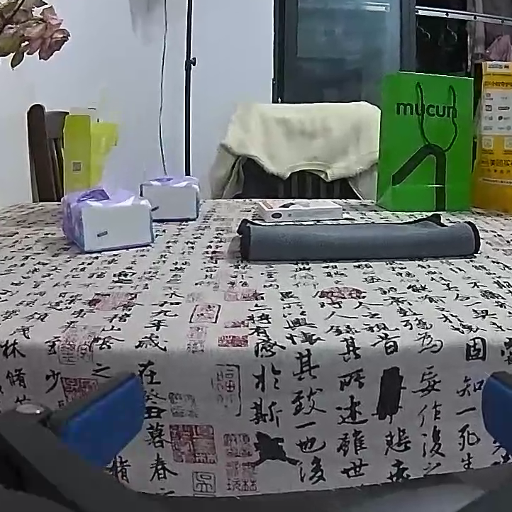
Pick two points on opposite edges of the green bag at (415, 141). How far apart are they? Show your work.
True size ≈ 18.5 cm
Endpoints: (379, 140), (472, 144)
Size in the image = √((472 - 379)² + (144 - 140)²) = 93 px
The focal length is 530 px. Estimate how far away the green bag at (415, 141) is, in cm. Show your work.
Distance = focal length · true size / size in the image = 530 · 18.5 / 93 = 105.4 cm
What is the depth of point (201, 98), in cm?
221.9
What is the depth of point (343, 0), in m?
2.385
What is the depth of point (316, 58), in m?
2.450
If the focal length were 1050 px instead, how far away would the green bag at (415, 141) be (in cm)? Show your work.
Distance = focal length · true size / size in the image = 1050 · 18.5 / 93 = 208.9 cm
